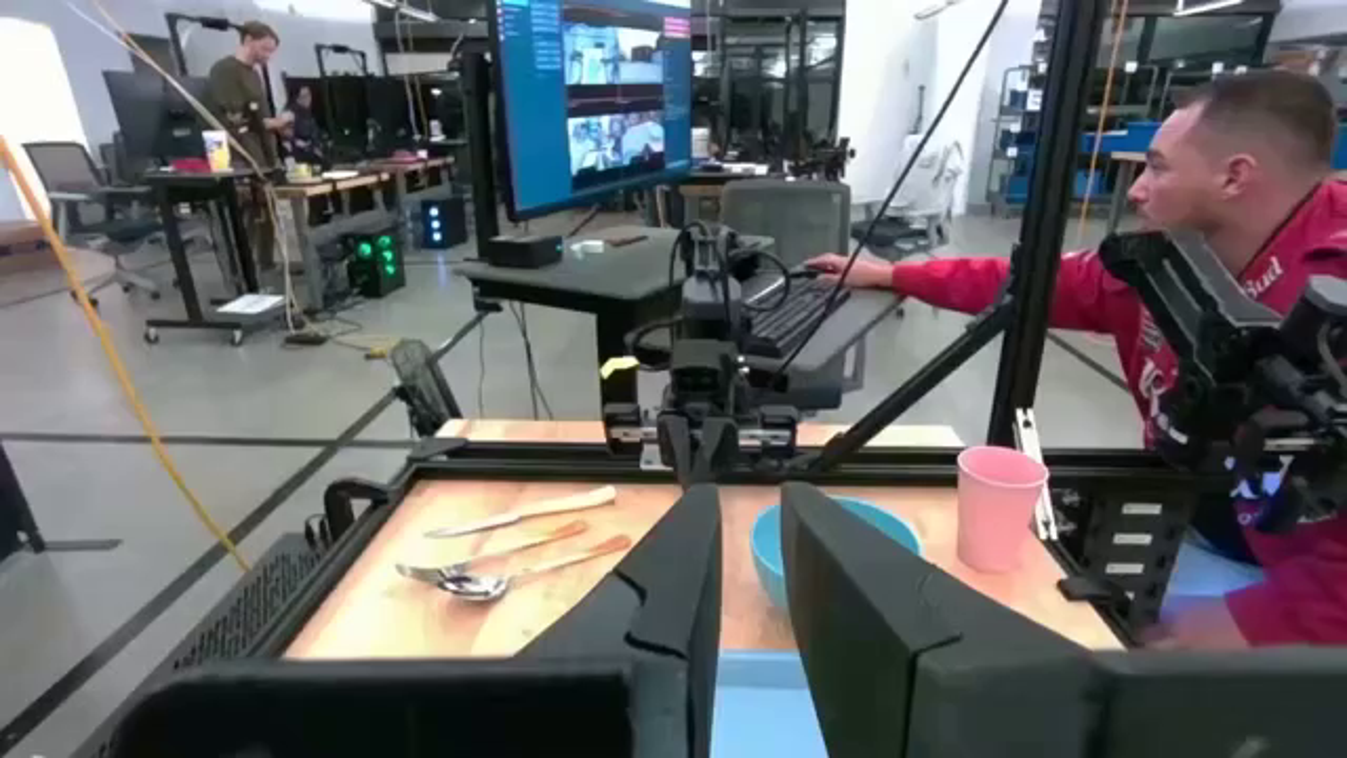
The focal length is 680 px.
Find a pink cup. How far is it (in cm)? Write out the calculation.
Position in the image: (1002, 476)
Edge pixels: (1002, 449), (1002, 571)
Span in pixels = 571 - 449 = 122 px
True span: about 11.8 cm
Distance = focal length * true span / span in pixels = 680 * 11.8 / 122 = 65.8 cm
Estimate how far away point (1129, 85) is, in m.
4.96
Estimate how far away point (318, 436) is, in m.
2.67
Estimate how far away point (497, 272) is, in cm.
128.0
